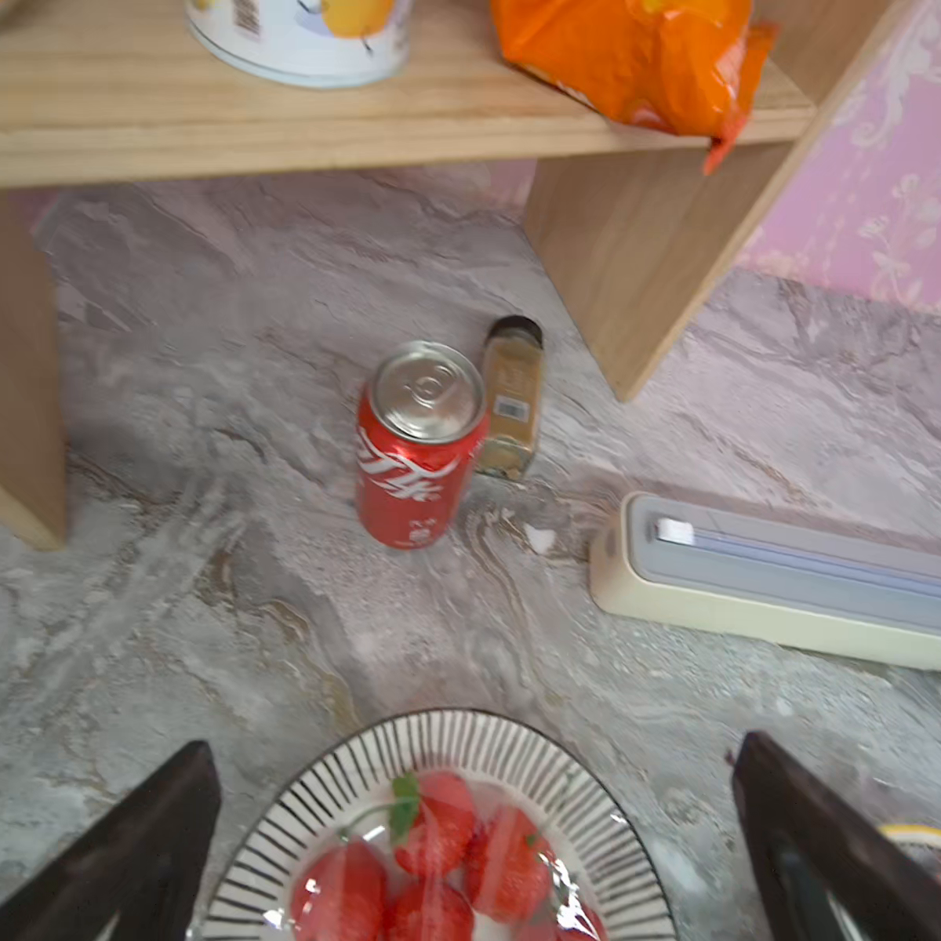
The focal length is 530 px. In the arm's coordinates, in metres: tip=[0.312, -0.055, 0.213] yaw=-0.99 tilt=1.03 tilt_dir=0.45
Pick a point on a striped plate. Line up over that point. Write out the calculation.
Striped plate: pixel (465, 733)
Spot straight below the gripper: (398, 787)
Gap right in the image ≈ 0.030 m
Gap up in the image ≈ 0.021 m
Image right, in the arm's axes = (cos(yaw), sin(yaw)) = (cos(-0.99), sin(-0.99)) = (0.549, -0.836)
Image up, in the arm's axes = (-sin(yaw), cos(yaw)) = (0.836, 0.549)
Move = gap right · image right + gap up · image up = 0.030 · (0.549, -0.836) + 0.021 · (0.836, 0.549) = (0.034, -0.014) m
Goal = tip + move = (0.312, -0.055) + (0.034, -0.014) = (0.346, -0.069) m
Length of the move = √(0.034² + (-0.014)²) = 0.037 m
Lined up to begin with (within 0.02 m)? 0.037 ≥ 0.02, so no
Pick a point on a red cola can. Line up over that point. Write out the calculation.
Red cola can: pixel (419, 443)
Spot straight below the gripper: (398, 787)
Gap right in the image ≈ -0.006 m (measured parallel to the ground, though from here the point appears right of the landing spot)
Gap up in the image ≈ 0.121 m
Image right, in the arm's axes = (cos(yaw), sin(yaw)) = (cos(-0.99), sin(-0.99)) = (0.549, -0.836)
Image up, in the arm's axes = (-sin(yaw), cos(yaw)) = (0.836, 0.549)
Move = gap right · image right + gap up · image up = -0.006 · (0.549, -0.836) + 0.121 · (0.836, 0.549) = (0.098, 0.071) m
Goal = tip + move = (0.312, -0.055) + (0.098, 0.071) = (0.410, 0.016) m
Length of the move = √(0.098² + 0.071²) = 0.121 m
Lined up to begin with (within 0.02 m)? 0.121 ≥ 0.02, so no
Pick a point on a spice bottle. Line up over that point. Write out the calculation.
Spice bottle: pixel (511, 397)
Spot straight below the gripper: (398, 787)
Gap right in the image ≈ 0.056 m
Gap up in the image ≈ 0.205 m
Image right, in the arm's axes = (cos(yaw), sin(yaw)) = (cos(-0.99), sin(-0.99)) = (0.549, -0.836)
Image up, in the arm's axes = (-sin(yaw), cos(yaw)) = (0.836, 0.549)
Move = gap right · image right + gap up · image up = 0.056 · (0.549, -0.836) + 0.205 · (0.836, 0.549) = (0.202, 0.066) m
Goal = tip + move = (0.312, -0.055) + (0.202, 0.066) = (0.514, 0.011) m
Length of the move = √(0.202² + 0.066²) = 0.213 m
Lined up to begin with (within 0.02 m)? 0.213 ≥ 0.02, so no
